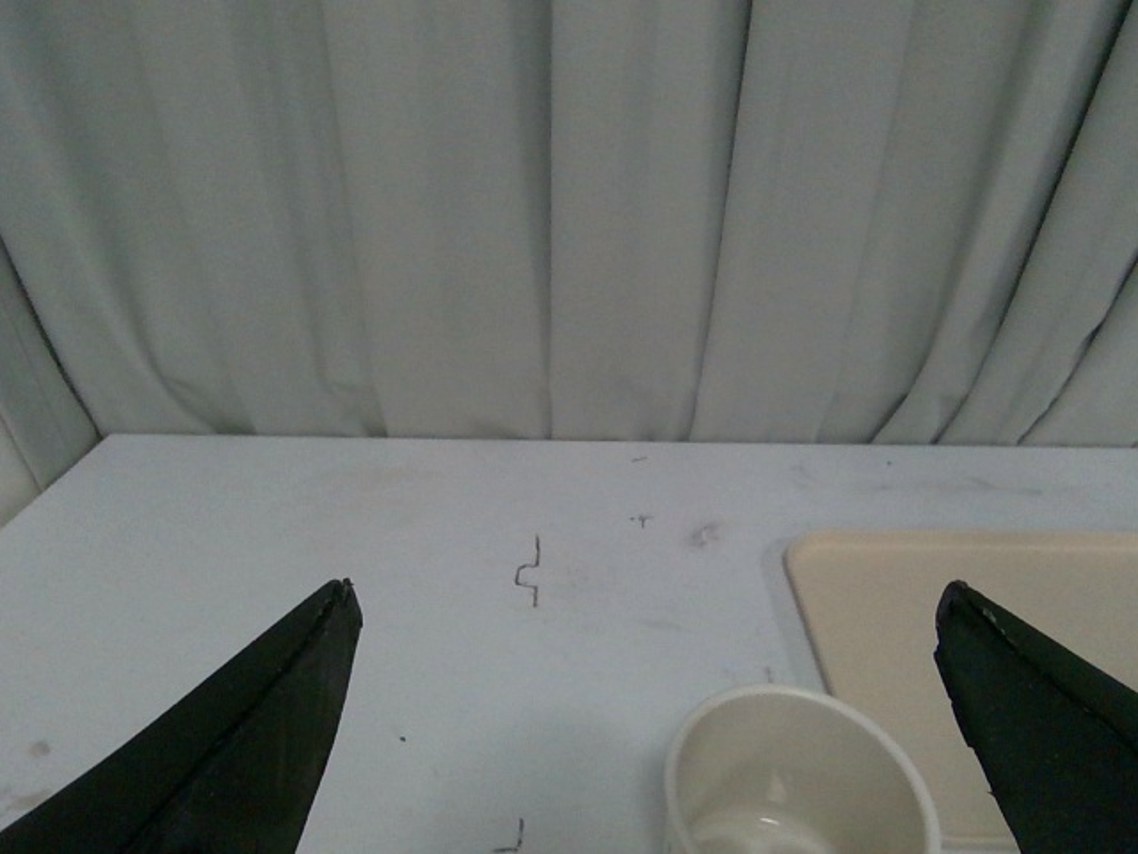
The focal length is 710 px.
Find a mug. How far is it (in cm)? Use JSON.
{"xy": [801, 783], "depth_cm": 31.9}
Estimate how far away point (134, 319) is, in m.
0.56
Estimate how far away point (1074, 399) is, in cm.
57.1
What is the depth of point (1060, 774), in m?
0.08
